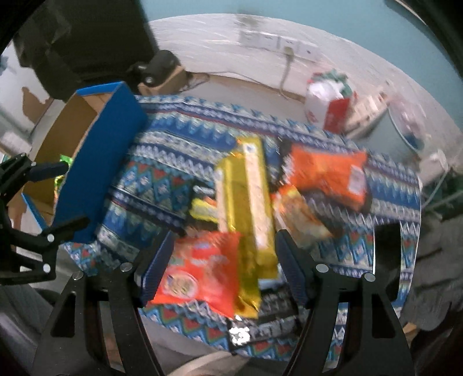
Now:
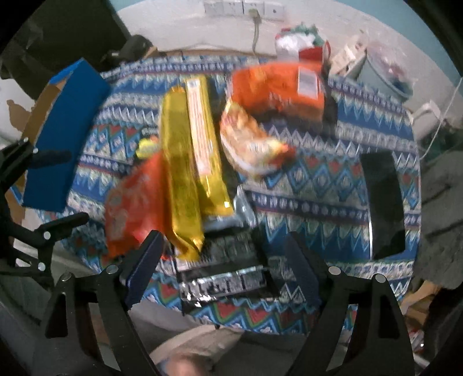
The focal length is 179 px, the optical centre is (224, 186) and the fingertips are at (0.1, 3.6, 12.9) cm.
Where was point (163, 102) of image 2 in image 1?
[224, 166]
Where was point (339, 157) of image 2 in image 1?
[359, 227]
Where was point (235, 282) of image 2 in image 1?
[276, 328]
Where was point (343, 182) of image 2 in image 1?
[358, 249]
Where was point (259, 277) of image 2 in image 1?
[292, 323]
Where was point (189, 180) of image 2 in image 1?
[251, 254]
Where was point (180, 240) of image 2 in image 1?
[242, 302]
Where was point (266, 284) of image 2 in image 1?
[296, 327]
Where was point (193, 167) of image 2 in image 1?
[253, 239]
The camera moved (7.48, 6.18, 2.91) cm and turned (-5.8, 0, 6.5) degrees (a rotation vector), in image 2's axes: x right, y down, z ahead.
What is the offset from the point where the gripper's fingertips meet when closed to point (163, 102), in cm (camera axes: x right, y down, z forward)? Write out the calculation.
In image 1: (224, 166)
Lens distortion: too large to triangulate
Depth ~ 20.7 cm
Right of the camera ~ -8.0 cm
Down from the camera ~ -11.2 cm
Offset = (right, down, depth) - fingertips = (-8.0, -11.2, 20.7) - (0.1, 3.6, 12.9) = (-8.1, -14.8, 7.8) cm
Between the fingers? no
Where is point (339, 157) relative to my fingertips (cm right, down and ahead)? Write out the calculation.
In image 1: (359, 227)
Lens distortion: too large to triangulate
Depth ~ 21.2 cm
Right of the camera ~ 16.3 cm
Down from the camera ~ -4.2 cm
Offset = (right, down, depth) - fingertips = (16.3, -4.2, 21.2) - (0.1, 3.6, 12.9) = (16.2, -7.8, 8.3) cm
Between the fingers? no
